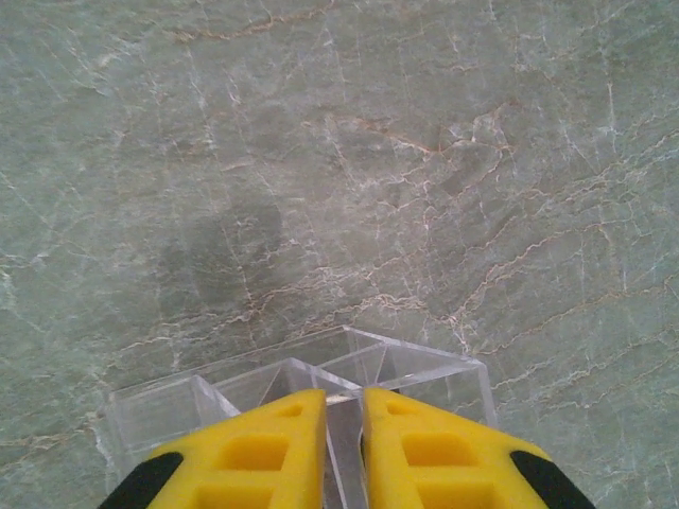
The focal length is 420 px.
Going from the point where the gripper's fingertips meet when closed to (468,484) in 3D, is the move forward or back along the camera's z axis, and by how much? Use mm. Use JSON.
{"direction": "back", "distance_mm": 36}

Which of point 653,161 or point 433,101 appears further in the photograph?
point 653,161

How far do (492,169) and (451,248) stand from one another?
0.040 m

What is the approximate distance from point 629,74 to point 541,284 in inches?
4.37

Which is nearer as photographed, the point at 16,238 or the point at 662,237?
the point at 16,238

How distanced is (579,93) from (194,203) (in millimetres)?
179

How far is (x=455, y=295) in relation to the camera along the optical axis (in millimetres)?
181

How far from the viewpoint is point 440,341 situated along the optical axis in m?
0.180

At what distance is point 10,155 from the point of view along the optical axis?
0.140 metres

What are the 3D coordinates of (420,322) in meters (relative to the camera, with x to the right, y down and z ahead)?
(0.033, 0.031, 0.178)

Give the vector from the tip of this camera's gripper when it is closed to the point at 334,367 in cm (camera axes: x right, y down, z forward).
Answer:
(-0.4, 1.1, 7.2)

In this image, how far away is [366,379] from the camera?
0.163 meters

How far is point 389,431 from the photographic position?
0.071m

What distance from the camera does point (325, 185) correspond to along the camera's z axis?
0.543 ft

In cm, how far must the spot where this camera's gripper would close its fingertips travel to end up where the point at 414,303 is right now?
8.9

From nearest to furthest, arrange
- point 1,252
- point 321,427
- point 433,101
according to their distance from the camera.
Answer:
point 321,427 < point 1,252 < point 433,101

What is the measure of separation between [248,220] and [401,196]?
0.063m

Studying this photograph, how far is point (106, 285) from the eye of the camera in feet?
0.487

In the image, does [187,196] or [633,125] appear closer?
[187,196]

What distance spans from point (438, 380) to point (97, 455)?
136 millimetres

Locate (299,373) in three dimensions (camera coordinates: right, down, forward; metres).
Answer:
(-0.016, 0.045, 0.152)

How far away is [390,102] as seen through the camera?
0.171 metres

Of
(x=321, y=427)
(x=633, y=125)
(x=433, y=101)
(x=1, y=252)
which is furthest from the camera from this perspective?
(x=633, y=125)

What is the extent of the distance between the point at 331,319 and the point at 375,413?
0.092 m

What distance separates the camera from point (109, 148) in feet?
0.481

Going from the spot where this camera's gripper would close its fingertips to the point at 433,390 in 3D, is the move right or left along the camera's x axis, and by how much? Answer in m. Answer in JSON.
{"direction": "right", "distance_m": 0.039}

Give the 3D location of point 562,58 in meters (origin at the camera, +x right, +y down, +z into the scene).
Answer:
(0.101, -0.088, 0.189)
